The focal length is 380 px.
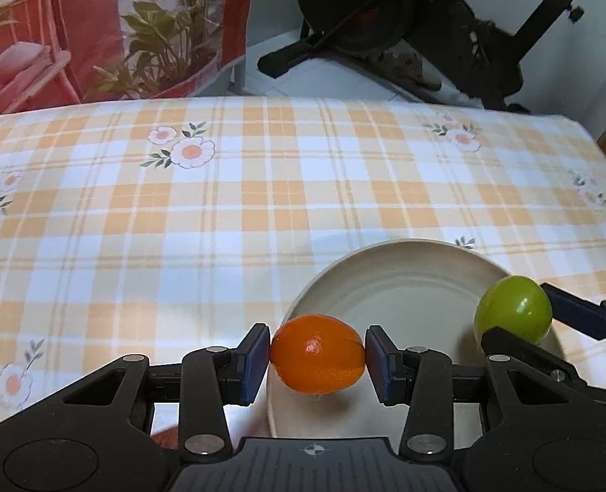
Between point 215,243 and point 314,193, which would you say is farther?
point 314,193

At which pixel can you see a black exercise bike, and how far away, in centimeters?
(404,18), 98.6 centimeters

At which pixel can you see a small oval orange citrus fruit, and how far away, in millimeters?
(318, 361), 147 millimeters

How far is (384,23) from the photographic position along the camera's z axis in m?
1.042

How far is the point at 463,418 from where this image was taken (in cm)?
19.7

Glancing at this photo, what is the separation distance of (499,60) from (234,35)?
727 millimetres

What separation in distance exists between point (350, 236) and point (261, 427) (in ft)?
0.478

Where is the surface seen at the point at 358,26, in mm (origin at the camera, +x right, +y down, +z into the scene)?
(183, -740, 1107)

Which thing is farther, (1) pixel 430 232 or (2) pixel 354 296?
(1) pixel 430 232

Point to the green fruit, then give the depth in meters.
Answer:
(514, 310), 0.169 meters

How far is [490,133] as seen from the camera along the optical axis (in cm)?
37.0

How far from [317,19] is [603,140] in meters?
1.029

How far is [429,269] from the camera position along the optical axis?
0.244 meters

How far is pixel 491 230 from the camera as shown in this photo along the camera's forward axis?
28.9 centimetres

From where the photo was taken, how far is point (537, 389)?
0.242 ft

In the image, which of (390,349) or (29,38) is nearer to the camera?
(390,349)

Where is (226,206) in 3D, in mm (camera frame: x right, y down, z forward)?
(-56, -29, 274)

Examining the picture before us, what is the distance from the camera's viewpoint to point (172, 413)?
0.611 ft

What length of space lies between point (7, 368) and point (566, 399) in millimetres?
286

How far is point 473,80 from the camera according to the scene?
96.7 centimetres
